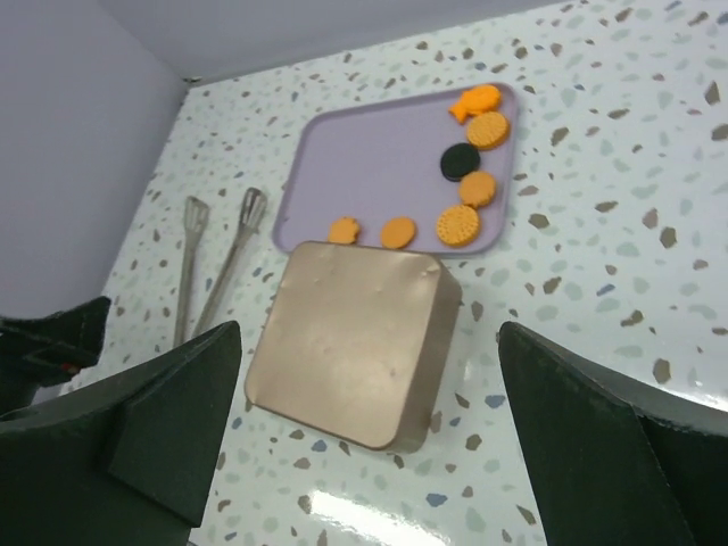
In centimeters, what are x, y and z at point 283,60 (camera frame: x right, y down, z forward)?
(-15.5, -38.2, 77.5)

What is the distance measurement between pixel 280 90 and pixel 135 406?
744mm

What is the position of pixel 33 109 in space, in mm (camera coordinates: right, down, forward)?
(-542, -272, 706)

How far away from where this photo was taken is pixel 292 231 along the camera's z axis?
1.968 ft

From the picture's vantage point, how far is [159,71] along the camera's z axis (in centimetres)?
88.6

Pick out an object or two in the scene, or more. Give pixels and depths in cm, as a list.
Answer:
- tin (354,342): 42.0 cm

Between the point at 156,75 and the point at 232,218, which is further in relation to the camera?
the point at 156,75

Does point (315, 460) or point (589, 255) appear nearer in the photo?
point (589, 255)

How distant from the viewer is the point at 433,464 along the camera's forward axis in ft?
1.35

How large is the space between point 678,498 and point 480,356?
1.224 feet

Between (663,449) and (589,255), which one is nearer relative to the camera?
(663,449)

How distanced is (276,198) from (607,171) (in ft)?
1.39

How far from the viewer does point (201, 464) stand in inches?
4.55

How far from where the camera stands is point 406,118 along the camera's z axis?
0.58 meters

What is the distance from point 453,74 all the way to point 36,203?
0.68 m

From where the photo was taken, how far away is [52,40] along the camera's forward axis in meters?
0.72

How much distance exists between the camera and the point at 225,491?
502mm

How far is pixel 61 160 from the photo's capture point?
745 mm
